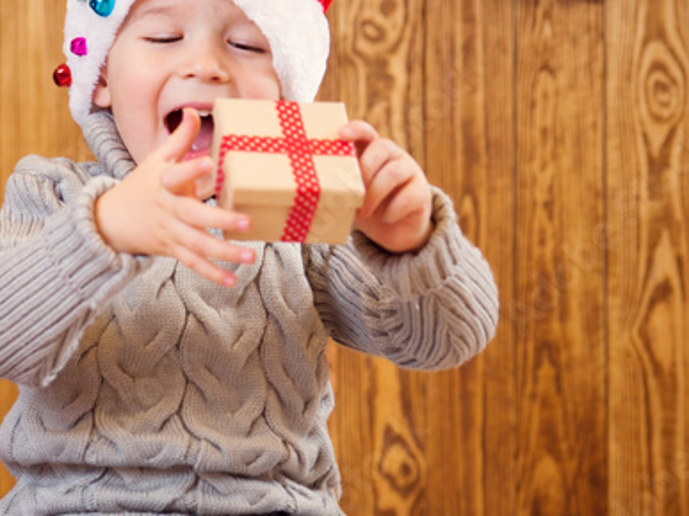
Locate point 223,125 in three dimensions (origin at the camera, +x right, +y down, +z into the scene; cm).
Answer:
(-9, -10, 112)

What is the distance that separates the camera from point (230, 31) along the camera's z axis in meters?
1.36

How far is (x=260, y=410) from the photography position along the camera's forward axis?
1.30 m

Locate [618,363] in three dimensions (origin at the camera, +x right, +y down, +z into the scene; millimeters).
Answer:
(394, 153, 2252)

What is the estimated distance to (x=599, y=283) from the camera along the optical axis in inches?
88.7

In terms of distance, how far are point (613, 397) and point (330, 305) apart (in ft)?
3.23

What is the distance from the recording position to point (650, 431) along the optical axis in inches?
88.5

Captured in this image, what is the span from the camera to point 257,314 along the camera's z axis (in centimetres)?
132

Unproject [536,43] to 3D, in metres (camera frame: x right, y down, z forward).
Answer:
(0.28, -0.32, 2.27)

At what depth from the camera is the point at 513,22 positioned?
2.27 metres

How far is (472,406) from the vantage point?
7.42ft

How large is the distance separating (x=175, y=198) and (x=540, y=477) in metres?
1.28

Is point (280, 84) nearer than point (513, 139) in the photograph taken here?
Yes

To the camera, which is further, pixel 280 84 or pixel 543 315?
pixel 543 315

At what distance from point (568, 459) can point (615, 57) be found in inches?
23.3

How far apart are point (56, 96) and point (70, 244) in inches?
47.6

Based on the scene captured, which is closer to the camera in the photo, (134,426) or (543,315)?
(134,426)

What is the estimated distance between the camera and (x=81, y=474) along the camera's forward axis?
127cm

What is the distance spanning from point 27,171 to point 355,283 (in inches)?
12.6

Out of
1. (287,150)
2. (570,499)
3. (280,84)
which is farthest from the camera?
(570,499)

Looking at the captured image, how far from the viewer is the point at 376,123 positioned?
89.3 inches

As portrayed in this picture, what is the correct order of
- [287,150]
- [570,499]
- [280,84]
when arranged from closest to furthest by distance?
[287,150], [280,84], [570,499]

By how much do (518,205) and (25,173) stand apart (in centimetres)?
105
